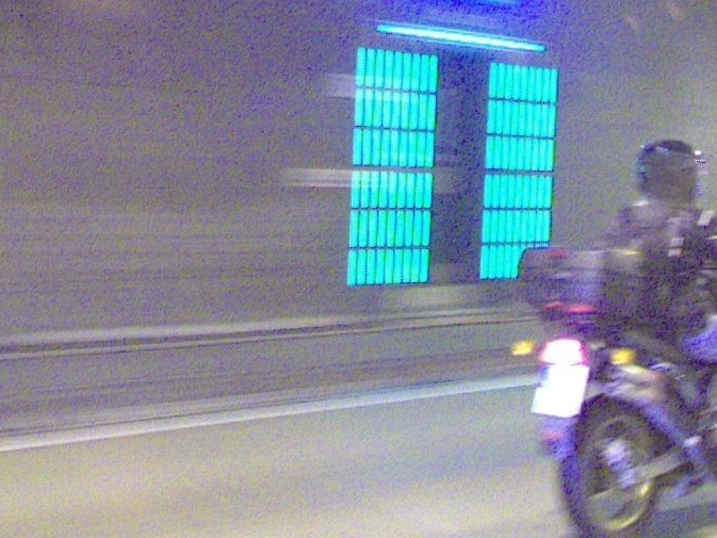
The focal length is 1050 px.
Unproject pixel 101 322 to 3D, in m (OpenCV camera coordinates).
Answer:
(-2.04, 0.42, 8.19)

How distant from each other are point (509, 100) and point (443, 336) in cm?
766

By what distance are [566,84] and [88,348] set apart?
21.1 ft

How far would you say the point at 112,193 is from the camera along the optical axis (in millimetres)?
8103

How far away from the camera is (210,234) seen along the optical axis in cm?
884

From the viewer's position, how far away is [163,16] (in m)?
8.24

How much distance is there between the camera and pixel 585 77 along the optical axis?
39.7ft

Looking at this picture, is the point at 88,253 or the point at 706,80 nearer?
the point at 88,253

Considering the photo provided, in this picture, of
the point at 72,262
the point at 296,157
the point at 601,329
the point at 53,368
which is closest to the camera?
the point at 601,329

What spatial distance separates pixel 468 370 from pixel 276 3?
224 inches

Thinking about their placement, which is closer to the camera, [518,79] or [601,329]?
[601,329]

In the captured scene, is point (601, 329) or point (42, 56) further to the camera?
point (42, 56)

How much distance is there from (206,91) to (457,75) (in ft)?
12.4

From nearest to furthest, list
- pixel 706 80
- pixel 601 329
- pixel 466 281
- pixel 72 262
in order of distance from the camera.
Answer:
pixel 466 281 < pixel 601 329 < pixel 72 262 < pixel 706 80

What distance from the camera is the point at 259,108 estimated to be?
901 cm

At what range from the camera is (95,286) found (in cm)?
805

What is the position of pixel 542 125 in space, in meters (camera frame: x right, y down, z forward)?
(1.89, -1.49, 11.70)

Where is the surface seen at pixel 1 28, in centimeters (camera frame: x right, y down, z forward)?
(-257, -167, 719)

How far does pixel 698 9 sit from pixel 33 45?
8893 mm

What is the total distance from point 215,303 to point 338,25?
2.71 metres

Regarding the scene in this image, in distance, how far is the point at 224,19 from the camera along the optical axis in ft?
28.5

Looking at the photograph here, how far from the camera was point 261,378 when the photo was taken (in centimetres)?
788

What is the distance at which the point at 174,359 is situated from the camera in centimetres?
771
